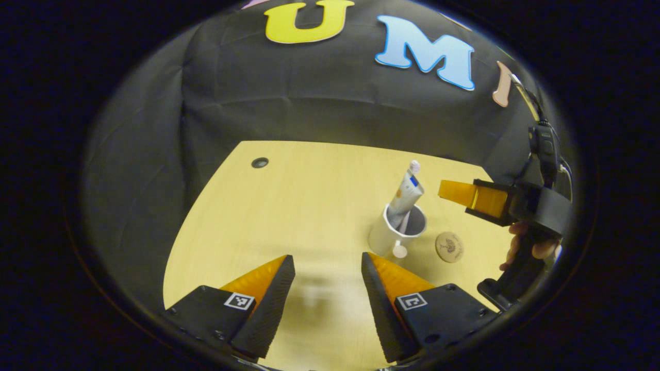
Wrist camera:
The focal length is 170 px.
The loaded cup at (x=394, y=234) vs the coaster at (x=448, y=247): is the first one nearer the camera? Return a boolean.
True

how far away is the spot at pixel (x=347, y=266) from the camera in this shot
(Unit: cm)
28.0 cm

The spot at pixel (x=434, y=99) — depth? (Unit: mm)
440 mm

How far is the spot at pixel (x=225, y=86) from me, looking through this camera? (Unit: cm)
44.1 cm

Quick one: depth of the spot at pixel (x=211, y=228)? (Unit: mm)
303 mm

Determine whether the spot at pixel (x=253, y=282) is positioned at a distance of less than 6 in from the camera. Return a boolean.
True

